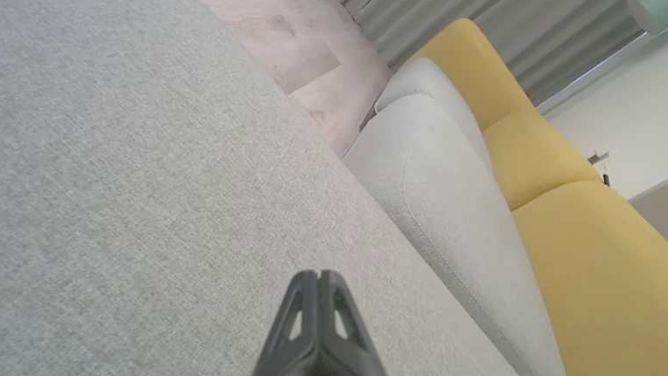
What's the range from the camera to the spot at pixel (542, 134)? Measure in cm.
213
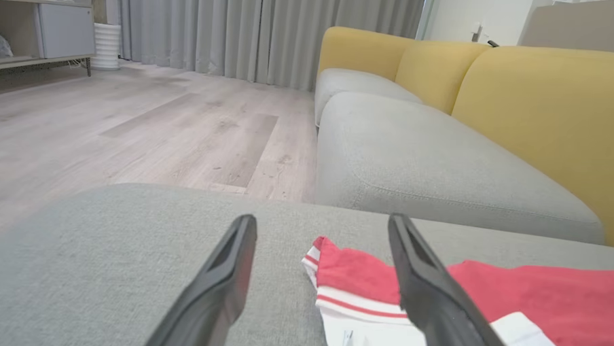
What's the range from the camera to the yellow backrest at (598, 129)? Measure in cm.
76
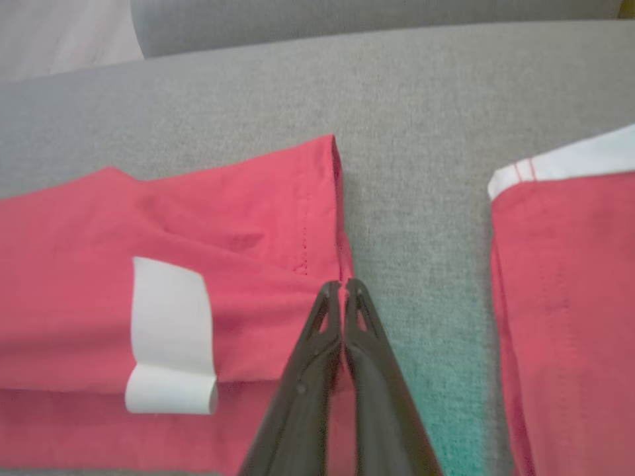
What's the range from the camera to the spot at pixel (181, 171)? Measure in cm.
19
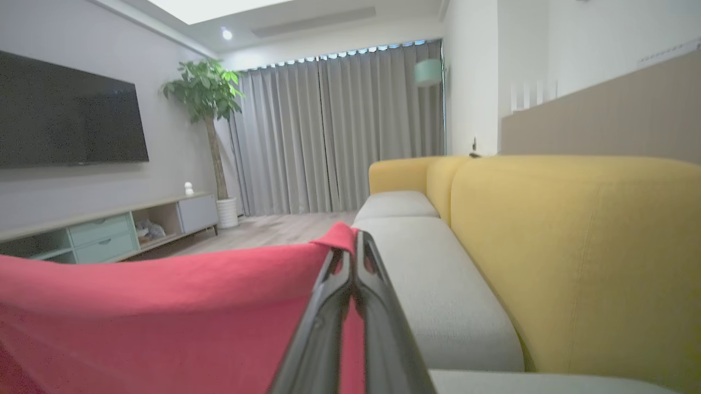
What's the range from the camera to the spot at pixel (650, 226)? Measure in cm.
40
